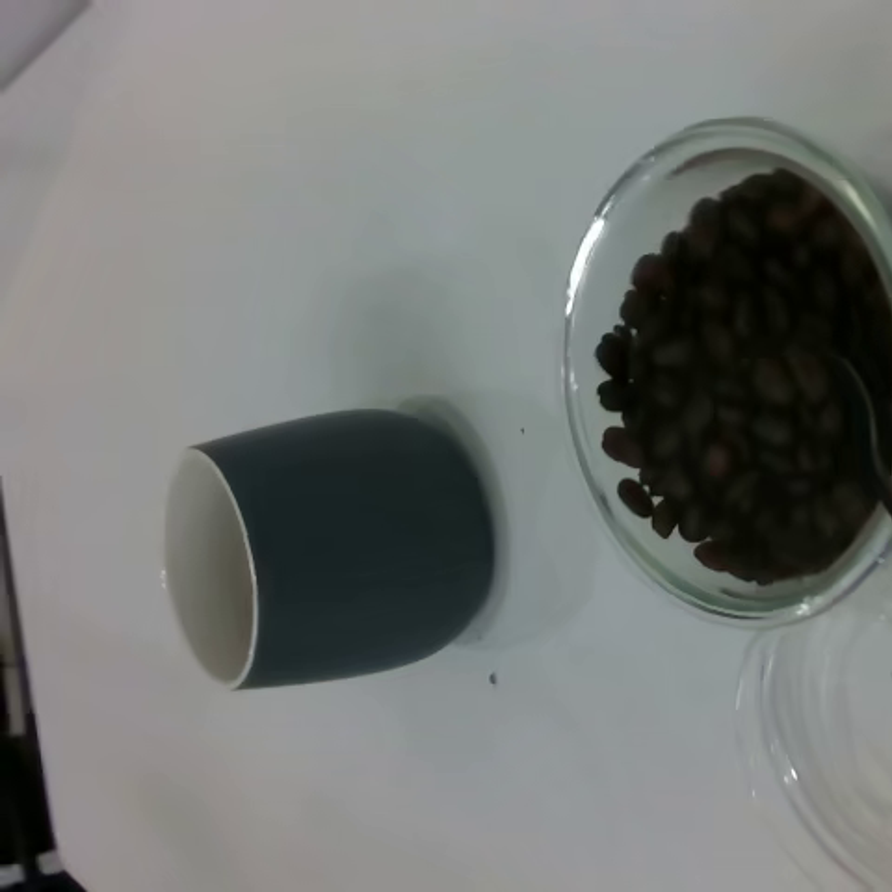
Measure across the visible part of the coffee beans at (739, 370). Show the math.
True span ≈ 7.4 cm
Edges: (723, 570), (755, 176)
Span in the image = √((755 − 723)² + (570 − 176)²) = 395 px
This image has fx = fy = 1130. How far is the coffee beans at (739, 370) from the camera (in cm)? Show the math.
Depth = focal length × true span / span in the image = 1130 × 7.4 / 395 = 21.2 cm
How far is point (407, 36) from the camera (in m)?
0.40
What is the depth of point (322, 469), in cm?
36.2
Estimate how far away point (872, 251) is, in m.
0.18
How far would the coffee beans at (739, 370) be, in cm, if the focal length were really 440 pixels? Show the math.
Depth = focal length × true span / span in the image = 440 × 7.4 / 395 = 8.2 cm
